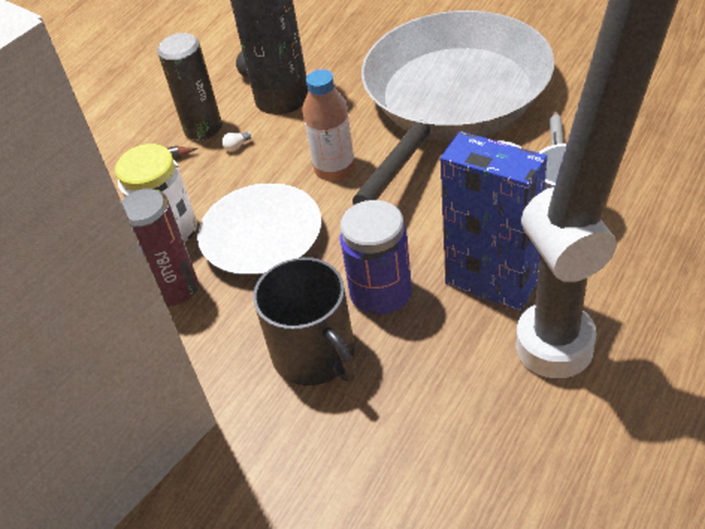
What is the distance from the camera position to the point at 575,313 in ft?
2.524

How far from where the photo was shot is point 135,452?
739 millimetres

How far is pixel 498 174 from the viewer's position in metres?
0.756

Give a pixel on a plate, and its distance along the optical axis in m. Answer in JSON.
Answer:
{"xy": [259, 227], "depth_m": 0.993}

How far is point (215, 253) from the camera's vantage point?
0.958 metres

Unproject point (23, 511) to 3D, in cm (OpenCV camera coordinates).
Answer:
(-25.9, 19.4, 65.5)

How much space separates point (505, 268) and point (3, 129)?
0.500m

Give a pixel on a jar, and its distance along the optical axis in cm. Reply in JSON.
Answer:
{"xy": [375, 257], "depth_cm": 82.3}

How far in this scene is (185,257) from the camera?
0.902m

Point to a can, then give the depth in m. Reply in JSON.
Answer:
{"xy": [190, 85], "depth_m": 1.052}

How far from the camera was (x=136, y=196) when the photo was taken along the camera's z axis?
0.858m

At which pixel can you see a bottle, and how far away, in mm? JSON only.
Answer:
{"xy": [327, 127], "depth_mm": 977}

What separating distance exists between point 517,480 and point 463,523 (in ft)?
0.207

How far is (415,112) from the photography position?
110.1cm

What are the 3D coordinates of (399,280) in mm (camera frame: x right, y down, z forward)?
(47, 16, 858)

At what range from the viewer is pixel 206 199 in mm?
1042

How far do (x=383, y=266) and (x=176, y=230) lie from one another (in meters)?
0.219
